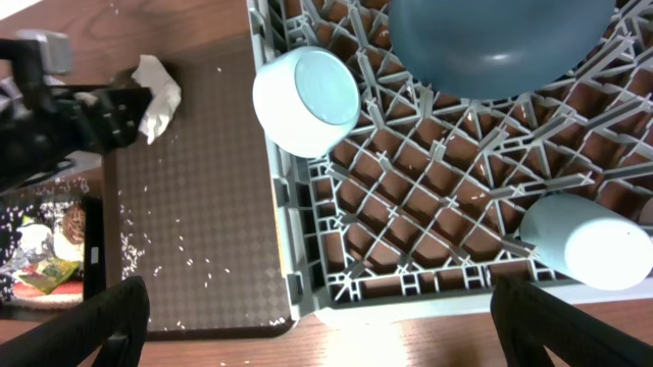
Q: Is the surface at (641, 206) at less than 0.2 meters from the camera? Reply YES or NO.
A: NO.
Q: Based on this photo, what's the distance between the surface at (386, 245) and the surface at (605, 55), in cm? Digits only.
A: 27.1
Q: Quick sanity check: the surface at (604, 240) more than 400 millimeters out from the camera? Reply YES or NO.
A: NO.
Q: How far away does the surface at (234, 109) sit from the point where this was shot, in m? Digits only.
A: 0.465
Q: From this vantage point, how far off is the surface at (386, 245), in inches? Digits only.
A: 14.9
